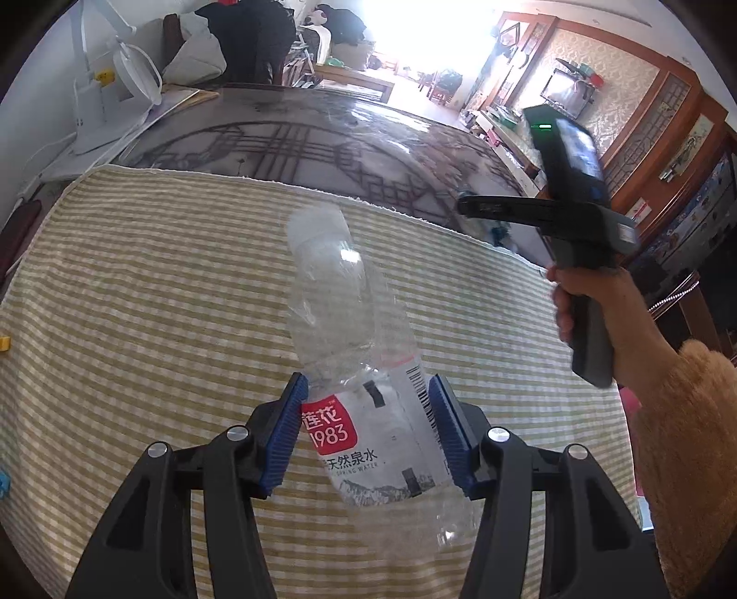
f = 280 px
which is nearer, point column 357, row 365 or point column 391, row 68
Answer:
Point column 357, row 365
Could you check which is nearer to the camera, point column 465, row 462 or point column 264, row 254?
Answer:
Point column 465, row 462
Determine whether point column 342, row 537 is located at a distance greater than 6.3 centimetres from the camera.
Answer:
Yes
